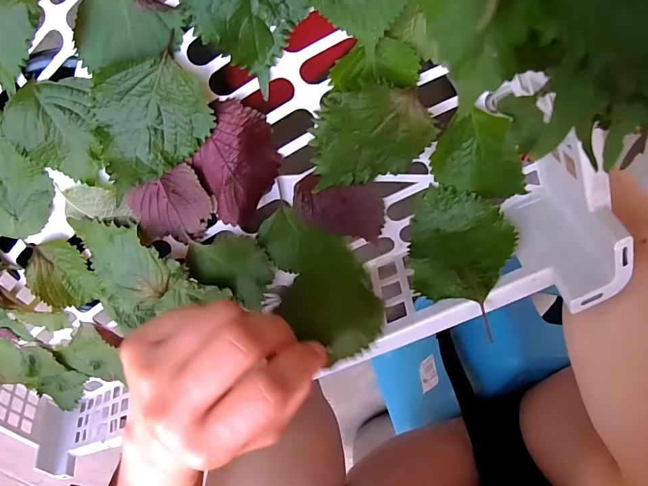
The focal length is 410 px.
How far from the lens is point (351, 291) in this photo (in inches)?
8.05

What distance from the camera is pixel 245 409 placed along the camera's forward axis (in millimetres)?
149

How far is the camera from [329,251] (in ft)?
0.74

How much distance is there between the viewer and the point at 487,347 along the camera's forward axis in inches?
16.93

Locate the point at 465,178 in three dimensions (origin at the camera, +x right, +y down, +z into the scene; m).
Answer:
(0.087, -0.042, 0.246)

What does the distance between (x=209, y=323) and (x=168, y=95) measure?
0.12m

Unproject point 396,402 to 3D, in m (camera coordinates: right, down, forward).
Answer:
(0.110, 0.246, 0.598)

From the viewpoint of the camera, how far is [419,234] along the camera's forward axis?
0.871 ft

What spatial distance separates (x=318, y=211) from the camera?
10.08 inches

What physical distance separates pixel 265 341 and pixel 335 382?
0.80 m

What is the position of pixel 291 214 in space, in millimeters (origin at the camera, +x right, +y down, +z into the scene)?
(-20, -18, 257)

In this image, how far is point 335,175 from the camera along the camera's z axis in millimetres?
240

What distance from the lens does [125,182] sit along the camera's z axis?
0.695 ft

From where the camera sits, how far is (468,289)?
228 mm

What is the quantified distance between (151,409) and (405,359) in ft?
1.64
